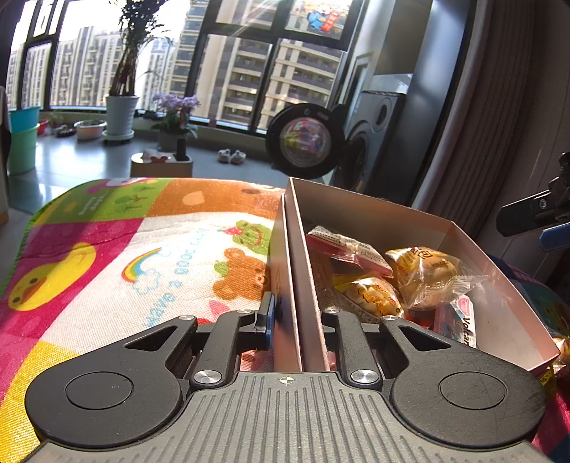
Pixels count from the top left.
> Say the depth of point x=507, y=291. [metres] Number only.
0.17
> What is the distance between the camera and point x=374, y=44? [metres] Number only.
1.49
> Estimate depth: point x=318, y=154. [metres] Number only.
1.65
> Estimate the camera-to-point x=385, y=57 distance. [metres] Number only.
1.28
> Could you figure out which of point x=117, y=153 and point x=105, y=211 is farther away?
point x=117, y=153
